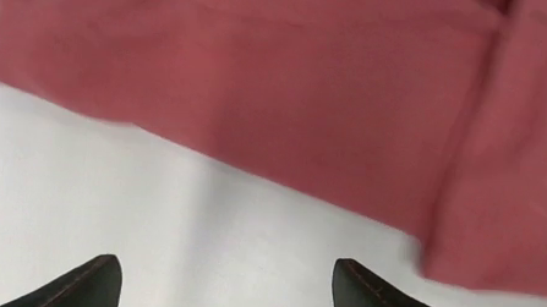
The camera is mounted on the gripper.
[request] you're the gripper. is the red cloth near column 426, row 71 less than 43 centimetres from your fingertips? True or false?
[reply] True.
